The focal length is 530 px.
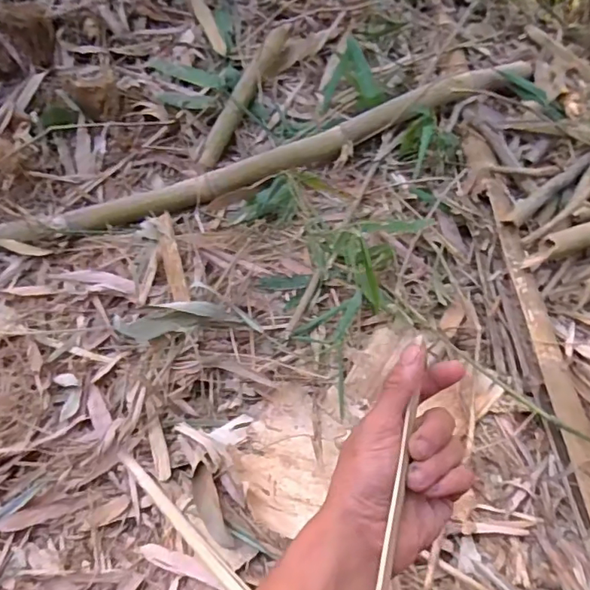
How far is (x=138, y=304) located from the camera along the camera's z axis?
1.037 meters

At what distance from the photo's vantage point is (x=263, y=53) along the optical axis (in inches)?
57.49

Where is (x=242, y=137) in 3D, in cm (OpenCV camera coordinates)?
(-14.0, -42.1, 140.7)

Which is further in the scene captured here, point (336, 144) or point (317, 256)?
point (336, 144)

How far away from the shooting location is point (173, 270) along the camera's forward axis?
1.098 metres

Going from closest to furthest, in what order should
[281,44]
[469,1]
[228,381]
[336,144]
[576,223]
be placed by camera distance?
1. [228,381]
2. [576,223]
3. [336,144]
4. [281,44]
5. [469,1]

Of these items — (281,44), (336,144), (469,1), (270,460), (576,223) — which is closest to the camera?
(270,460)

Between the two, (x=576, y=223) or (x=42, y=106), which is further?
(x=42, y=106)

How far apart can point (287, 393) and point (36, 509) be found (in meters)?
0.429

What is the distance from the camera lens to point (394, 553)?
311mm

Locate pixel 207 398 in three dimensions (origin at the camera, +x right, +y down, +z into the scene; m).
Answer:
(-0.157, 0.185, 0.944)

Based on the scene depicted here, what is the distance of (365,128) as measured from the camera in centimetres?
130.4

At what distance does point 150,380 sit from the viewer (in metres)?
0.915

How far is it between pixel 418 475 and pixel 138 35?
1589 millimetres

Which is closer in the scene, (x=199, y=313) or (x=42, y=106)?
(x=199, y=313)

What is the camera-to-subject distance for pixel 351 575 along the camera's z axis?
303 mm

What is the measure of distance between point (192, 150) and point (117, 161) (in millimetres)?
200

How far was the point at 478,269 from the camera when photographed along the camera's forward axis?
1094 millimetres

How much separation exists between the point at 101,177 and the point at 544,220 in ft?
3.468

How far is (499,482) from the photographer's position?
2.643 feet

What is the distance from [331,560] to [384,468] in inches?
2.39

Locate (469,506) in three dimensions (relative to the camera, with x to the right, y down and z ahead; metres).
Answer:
(0.251, 0.305, 0.761)

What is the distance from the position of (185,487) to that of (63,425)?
0.828 feet
